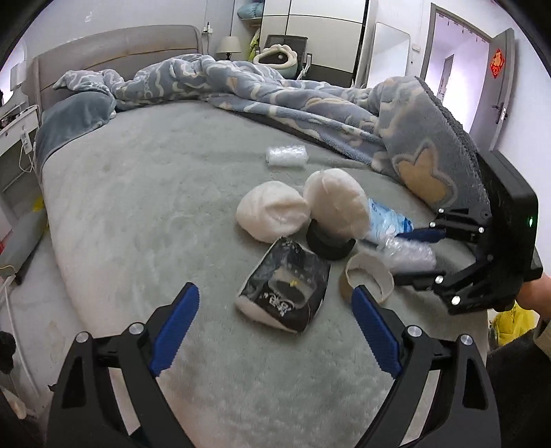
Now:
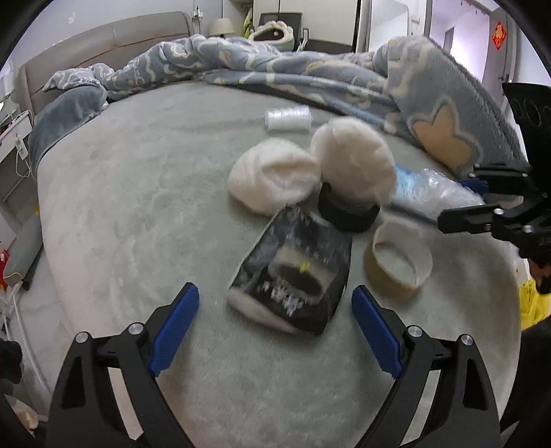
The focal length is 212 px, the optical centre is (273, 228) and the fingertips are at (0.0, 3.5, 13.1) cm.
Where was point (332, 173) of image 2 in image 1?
[319, 213]
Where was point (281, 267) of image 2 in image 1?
[277, 282]
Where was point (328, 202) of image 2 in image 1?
[314, 235]
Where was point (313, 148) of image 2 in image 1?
[306, 192]
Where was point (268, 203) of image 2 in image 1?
[268, 234]
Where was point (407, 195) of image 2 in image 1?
[379, 233]
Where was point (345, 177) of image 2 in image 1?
[329, 216]
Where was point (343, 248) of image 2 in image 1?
[322, 272]
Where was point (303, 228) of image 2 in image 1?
[293, 255]
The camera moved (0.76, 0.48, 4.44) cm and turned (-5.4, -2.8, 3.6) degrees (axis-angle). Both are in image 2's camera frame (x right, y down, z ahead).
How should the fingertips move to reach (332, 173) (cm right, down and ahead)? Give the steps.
In image 1: (319, 213)
Lens distortion: too large to triangulate
Estimated depth ≈ 15.1 cm
Right of the camera ≈ 4.4 cm
Down from the camera ≈ -4.1 cm
From the fingertips = (right, down, depth) − fingertips = (4.4, -4.1, 15.1) − (0.0, 3.5, 13.1) = (4.4, -7.6, 2.0) cm
Would the fingertips close on that exact spot? no
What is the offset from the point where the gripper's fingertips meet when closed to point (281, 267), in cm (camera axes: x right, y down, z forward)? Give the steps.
In image 1: (277, 282)
Lens distortion: small
Corrected for the turn = (277, 282) rotated by (5.4, 2.8, -3.6) degrees = (290, 261)
Shift in x = 290 − 281 = 9 px, too small to triangulate
Estimated depth ≈ 10.0 cm
Right of the camera = (x − centre x) × depth / focal length = (281 − 273) × 10.0 / 212 = 0.4 cm
Down from the camera = (y − centre y) × depth / focal length = (267 − 228) × 10.0 / 212 = 1.8 cm
From the fingertips = (right, down, depth) − fingertips = (0.4, 1.8, 10.0) − (0.0, 3.5, 13.1) = (0.4, -1.7, -3.1) cm
Would the fingertips close on that exact spot? no
